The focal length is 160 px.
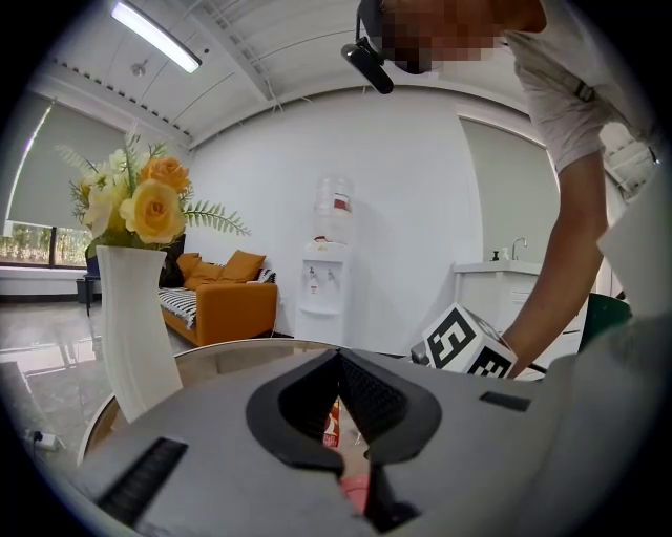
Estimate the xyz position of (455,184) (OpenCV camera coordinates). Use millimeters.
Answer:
(972, -695, 1025)

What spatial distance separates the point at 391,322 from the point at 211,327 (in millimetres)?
1187

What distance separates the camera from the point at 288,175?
139.6 centimetres

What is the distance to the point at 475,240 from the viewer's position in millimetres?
981

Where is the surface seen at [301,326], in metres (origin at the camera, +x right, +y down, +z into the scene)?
(-0.213, 0.359, 0.927)

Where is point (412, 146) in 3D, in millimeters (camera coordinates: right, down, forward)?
(670, -1087, 1116)

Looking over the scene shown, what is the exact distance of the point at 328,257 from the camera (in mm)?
903

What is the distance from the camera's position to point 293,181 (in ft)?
4.511

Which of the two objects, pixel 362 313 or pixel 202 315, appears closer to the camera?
pixel 202 315

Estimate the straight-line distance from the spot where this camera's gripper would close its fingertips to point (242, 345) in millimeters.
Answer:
440

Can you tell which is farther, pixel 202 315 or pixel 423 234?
pixel 423 234

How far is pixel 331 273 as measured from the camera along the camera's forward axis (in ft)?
2.980

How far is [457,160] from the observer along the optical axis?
1018 mm

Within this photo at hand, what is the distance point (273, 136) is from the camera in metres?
1.505

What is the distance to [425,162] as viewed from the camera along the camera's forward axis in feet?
3.564

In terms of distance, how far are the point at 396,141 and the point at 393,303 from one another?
4.666ft

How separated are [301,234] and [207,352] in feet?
3.699

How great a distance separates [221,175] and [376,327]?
2620 millimetres

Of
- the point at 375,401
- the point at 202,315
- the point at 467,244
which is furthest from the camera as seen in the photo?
the point at 467,244

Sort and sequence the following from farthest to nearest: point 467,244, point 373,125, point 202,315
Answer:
1. point 373,125
2. point 467,244
3. point 202,315

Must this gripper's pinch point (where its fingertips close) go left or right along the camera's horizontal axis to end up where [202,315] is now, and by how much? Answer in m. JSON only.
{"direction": "left", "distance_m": 0.745}

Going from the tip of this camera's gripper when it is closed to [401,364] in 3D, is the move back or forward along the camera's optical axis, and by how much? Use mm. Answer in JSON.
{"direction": "back", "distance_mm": 34}

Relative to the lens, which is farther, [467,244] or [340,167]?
[340,167]

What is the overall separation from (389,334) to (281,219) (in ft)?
4.372

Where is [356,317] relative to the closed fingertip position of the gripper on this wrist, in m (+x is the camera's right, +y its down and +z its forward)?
(0.145, 0.320, 1.063)

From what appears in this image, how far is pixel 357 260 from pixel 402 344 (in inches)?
28.85

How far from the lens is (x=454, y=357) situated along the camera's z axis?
11.3 centimetres
